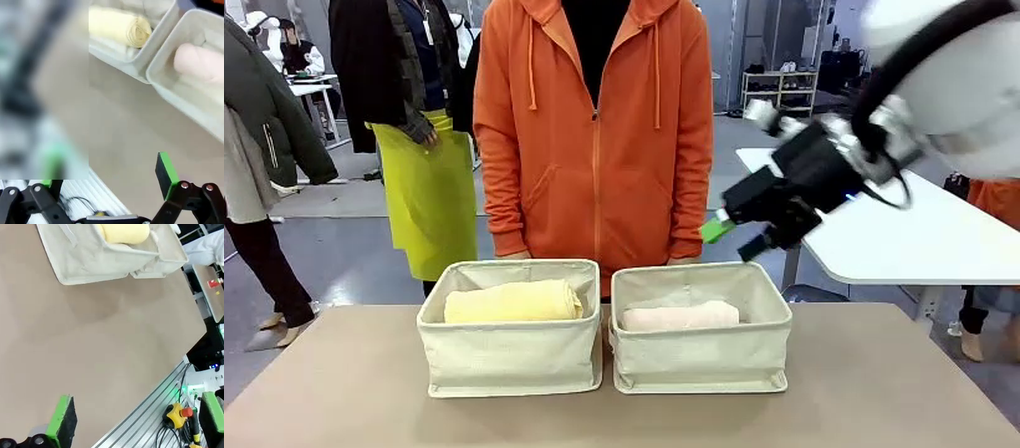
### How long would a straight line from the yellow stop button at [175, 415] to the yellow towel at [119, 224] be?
~0.690 metres

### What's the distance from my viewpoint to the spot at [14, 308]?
~0.359 metres

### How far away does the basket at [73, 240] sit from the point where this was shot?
~0.410 metres

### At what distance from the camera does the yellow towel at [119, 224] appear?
~0.450 metres

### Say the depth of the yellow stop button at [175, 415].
~0.805 metres

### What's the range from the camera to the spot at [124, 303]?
~0.618 metres

